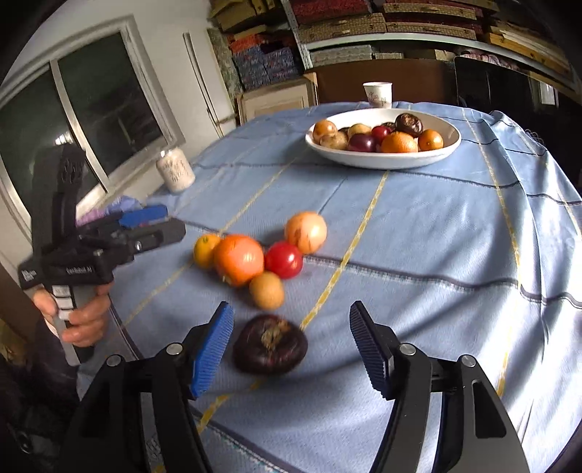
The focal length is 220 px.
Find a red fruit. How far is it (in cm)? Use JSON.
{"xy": [283, 258], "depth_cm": 17.5}
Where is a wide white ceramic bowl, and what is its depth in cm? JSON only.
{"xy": [370, 117], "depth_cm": 38.2}
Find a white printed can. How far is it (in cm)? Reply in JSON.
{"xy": [174, 168], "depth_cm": 38.2}
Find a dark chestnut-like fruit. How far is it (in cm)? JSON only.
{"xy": [271, 345], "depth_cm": 12.4}
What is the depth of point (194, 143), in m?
1.34
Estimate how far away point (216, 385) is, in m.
0.13
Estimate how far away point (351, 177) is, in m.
0.28
